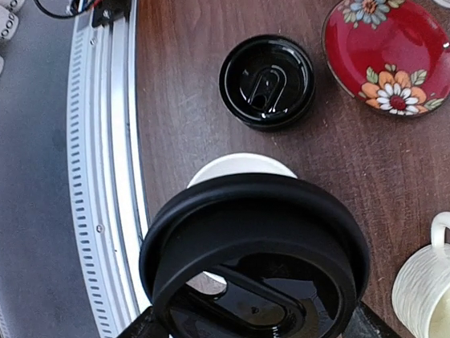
* **true distance the red flowered plate @ (389, 52) to the cup @ (448, 295):** 27.2 centimetres
* **the black lid @ (266, 76) physical width:** 8.7 centimetres
* **depth at the red flowered plate:** 25.5 centimetres
